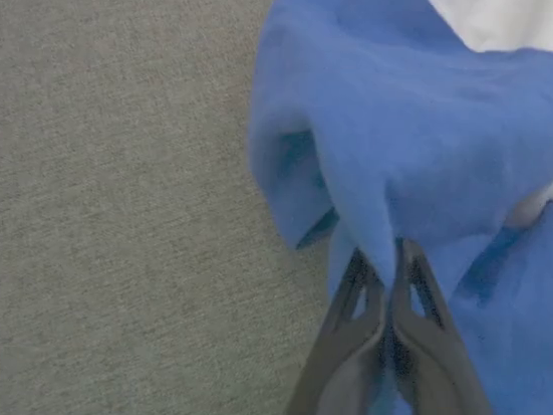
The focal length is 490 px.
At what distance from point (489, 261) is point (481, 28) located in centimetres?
8.9

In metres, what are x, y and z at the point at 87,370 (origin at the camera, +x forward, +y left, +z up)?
(0.150, 0.053, -0.046)

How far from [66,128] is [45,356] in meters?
0.079

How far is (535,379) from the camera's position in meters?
0.121

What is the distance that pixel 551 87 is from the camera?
0.117 m

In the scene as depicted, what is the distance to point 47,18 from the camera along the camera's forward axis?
21.5 cm

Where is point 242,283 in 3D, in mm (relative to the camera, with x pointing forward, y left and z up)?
(154, 10, -23)

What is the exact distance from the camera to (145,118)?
185 mm

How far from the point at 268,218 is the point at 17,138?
9.4 cm

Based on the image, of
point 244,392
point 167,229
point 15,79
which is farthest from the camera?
point 15,79

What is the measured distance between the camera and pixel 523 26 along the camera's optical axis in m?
0.169

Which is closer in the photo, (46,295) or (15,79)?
(46,295)

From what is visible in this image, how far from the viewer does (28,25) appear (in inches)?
8.44

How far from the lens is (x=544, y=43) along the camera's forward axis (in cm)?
15.9

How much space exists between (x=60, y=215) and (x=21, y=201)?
15mm

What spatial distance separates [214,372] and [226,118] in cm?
8.7

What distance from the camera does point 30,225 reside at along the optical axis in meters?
0.172

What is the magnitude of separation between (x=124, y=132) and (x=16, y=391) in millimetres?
87

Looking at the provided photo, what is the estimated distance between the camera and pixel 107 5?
0.215 metres

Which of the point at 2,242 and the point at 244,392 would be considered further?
the point at 2,242

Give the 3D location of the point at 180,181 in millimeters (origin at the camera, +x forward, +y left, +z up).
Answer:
(172, 31, 9)

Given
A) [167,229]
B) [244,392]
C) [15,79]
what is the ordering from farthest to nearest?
[15,79]
[167,229]
[244,392]
